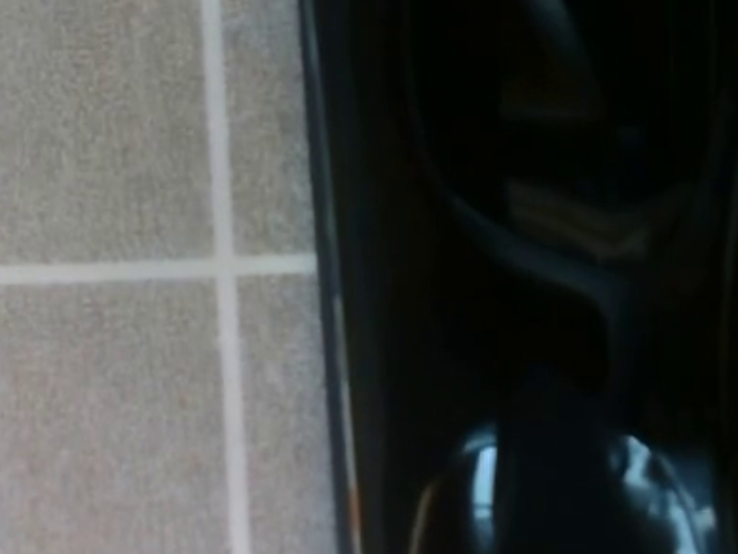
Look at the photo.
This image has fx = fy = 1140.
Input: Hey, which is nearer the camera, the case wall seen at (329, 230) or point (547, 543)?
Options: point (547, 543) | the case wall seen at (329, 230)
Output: point (547, 543)
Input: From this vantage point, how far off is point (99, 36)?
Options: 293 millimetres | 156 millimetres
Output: 156 millimetres
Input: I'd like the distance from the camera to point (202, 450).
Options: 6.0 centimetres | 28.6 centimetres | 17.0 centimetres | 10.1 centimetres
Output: 17.0 centimetres
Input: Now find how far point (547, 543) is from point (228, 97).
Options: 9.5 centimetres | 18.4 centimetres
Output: 9.5 centimetres
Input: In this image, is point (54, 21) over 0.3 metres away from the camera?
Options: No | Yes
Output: No
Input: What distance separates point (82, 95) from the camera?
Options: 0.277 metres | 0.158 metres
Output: 0.158 metres
